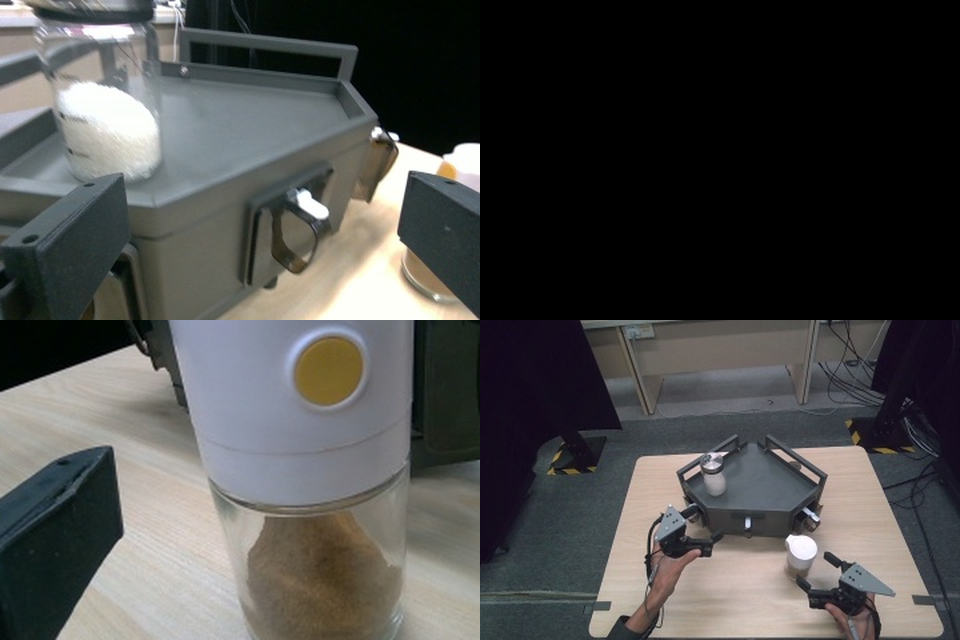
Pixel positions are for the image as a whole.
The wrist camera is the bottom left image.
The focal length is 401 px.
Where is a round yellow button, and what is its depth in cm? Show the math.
Location: (330, 370)
Endpoints: (295, 371), (363, 371)
Size in the image = 363 - 295 = 68 px
Physical size ≈ 1.4 cm
Distance from the camera = focal length * physical size / size in the image = 401 * 1.4 / 68 = 8.3 cm
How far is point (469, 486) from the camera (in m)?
0.21
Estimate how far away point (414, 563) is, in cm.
17.2
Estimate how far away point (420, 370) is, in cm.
17.0
